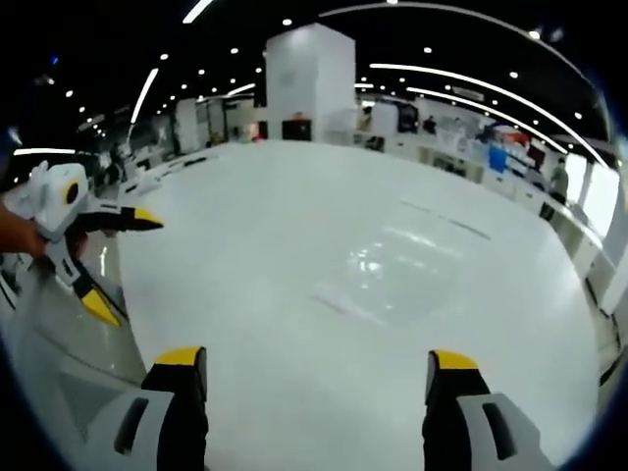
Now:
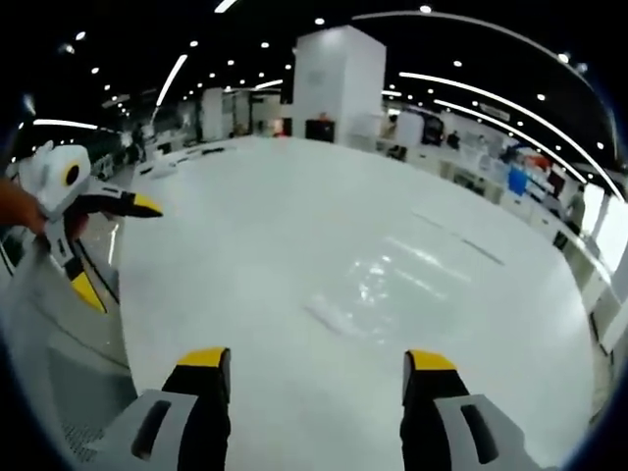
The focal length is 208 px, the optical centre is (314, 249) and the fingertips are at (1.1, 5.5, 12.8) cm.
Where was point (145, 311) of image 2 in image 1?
[156, 322]
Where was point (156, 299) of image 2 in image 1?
[165, 309]
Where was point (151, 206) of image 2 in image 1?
[151, 218]
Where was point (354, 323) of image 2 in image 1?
[359, 306]
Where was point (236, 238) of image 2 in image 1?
[234, 241]
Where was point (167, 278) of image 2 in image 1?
[172, 287]
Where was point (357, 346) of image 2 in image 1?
[365, 327]
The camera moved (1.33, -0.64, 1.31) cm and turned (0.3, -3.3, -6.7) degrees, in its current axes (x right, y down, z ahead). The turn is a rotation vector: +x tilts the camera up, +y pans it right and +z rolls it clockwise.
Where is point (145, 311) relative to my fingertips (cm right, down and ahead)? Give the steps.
In image 1: (156, 322)
Lens distortion: too large to triangulate
Estimated depth ≈ 18.5 cm
Right of the camera ≈ -20.9 cm
Down from the camera ≈ 7.6 cm
Offset = (right, down, depth) - fingertips = (-20.9, 7.6, 18.5) - (1.1, 5.5, 12.8) = (-22.0, 2.1, 5.7) cm
Would the fingertips close on that exact spot? no
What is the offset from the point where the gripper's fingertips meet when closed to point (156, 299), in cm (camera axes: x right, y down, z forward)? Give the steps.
In image 1: (165, 309)
Lens distortion: too large to triangulate
Estimated depth ≈ 20.2 cm
Right of the camera ≈ -20.1 cm
Down from the camera ≈ 6.3 cm
Offset = (right, down, depth) - fingertips = (-20.1, 6.3, 20.2) - (1.1, 5.5, 12.8) = (-21.2, 0.8, 7.4) cm
Would the fingertips close on that exact spot? no
